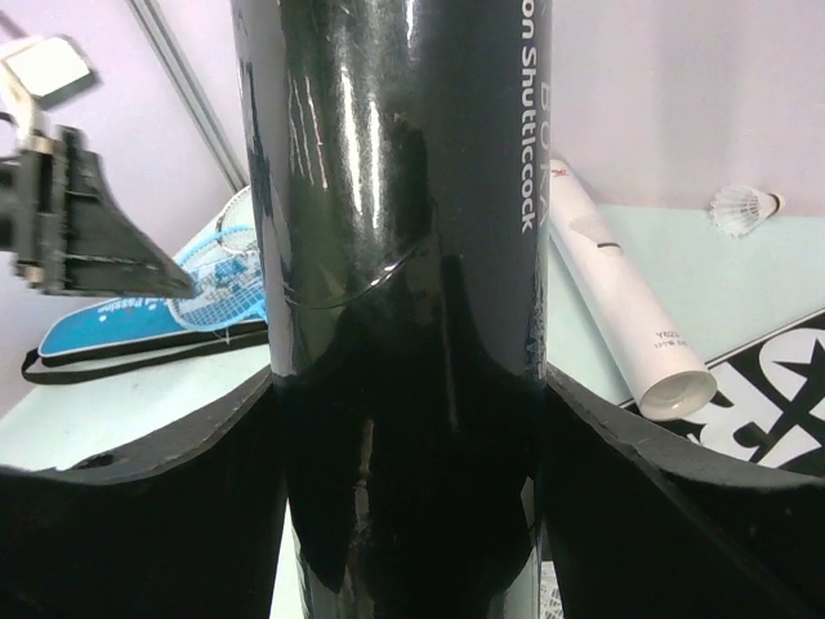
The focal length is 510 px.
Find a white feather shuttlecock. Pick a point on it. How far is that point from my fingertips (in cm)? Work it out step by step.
Where the fingertips would meet: pixel (414, 369), depth ≈ 14.9 cm
White feather shuttlecock: pixel (740, 206), depth ≈ 62.1 cm
Forward = object depth - fingertip depth = 62.1 - 14.9 = 47.2 cm
Right of the fingertips ≈ 40.2 cm
Down from the fingertips ≈ -14.8 cm
Total distance = sqrt(forward^2 + right^2 + down^2) = sqrt(47.2^2 + 40.2^2 + (-14.8)^2) = 63.7 cm
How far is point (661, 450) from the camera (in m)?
0.080
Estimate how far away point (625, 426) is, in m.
0.091
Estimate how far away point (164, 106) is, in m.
0.872
